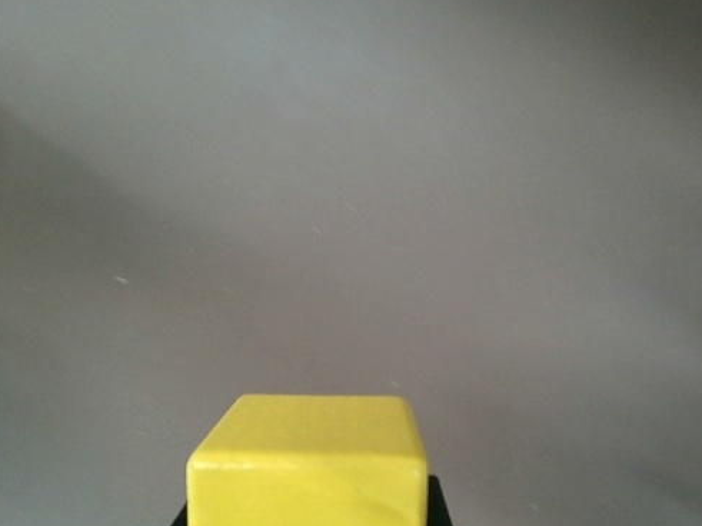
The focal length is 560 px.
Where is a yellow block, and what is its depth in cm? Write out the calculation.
Position in the image: (308, 486)
Edges: (189, 519), (425, 519)
Span in the image = 425 - 189 = 236 px
True span ≈ 5.0 cm
Depth = focal length * true span / span in the image = 560 * 5.0 / 236 = 11.9 cm
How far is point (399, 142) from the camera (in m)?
0.434
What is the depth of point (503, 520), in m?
0.466
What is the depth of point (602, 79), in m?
0.397
